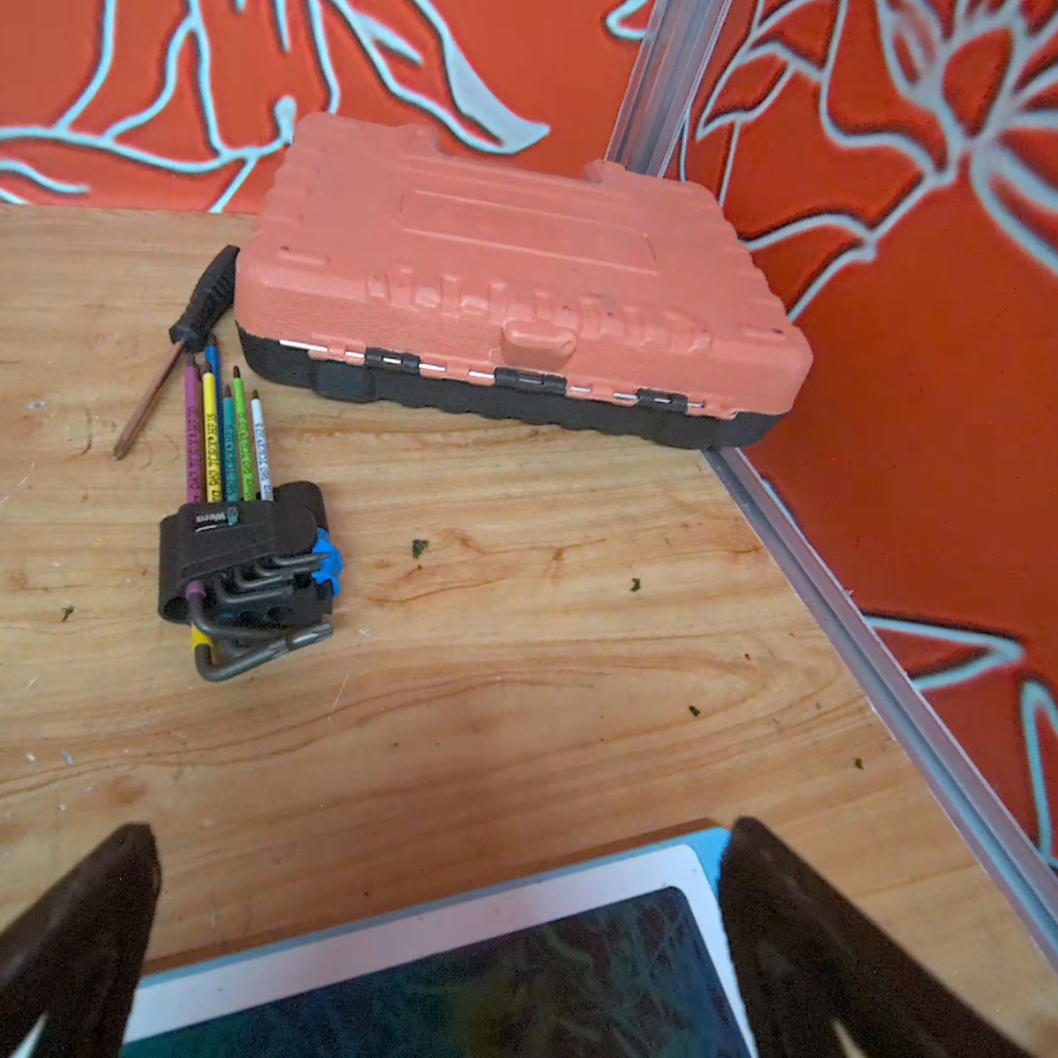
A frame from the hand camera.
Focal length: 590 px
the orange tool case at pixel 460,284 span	25.2 cm
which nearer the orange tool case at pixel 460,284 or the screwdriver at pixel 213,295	the orange tool case
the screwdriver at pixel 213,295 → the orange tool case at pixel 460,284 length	12.9 cm
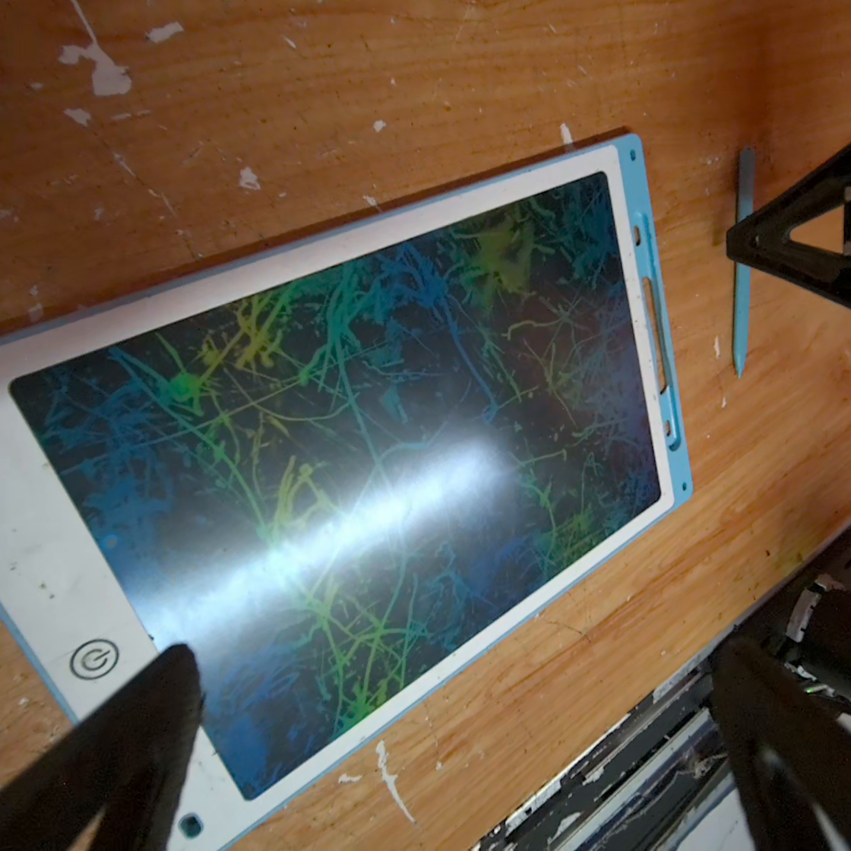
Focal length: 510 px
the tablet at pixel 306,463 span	29.3 cm
